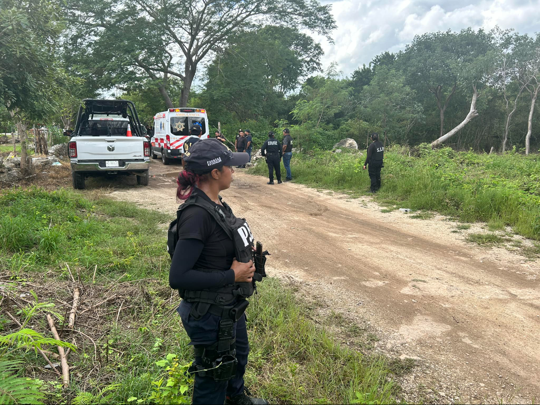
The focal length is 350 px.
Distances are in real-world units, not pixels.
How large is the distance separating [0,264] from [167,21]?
832 inches

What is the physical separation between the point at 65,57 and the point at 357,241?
22855 millimetres

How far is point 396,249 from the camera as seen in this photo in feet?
18.1

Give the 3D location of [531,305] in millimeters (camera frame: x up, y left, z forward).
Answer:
(-1109, -2800, 3727)

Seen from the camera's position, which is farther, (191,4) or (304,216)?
(191,4)

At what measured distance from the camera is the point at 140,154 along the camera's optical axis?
993 cm

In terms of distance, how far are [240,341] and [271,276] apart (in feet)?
7.76

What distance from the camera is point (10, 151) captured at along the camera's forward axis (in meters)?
19.8

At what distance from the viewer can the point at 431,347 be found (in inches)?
120

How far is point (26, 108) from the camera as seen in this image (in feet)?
21.7

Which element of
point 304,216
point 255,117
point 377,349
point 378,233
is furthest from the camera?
point 255,117

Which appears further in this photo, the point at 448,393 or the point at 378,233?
the point at 378,233

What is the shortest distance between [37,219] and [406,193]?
7988 millimetres

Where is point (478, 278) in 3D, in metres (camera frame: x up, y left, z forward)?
(-0.97, -2.65, 4.42)

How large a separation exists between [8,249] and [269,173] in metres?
7.99

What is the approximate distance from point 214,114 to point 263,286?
2397cm

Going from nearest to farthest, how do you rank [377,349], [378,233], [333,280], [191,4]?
1. [377,349]
2. [333,280]
3. [378,233]
4. [191,4]

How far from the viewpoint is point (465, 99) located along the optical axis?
36062 millimetres

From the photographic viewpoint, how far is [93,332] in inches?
120

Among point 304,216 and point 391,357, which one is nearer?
point 391,357

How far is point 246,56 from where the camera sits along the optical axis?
23.5 m

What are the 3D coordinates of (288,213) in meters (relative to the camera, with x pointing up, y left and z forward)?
(-0.25, -0.42, 7.84)

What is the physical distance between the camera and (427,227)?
21.9ft
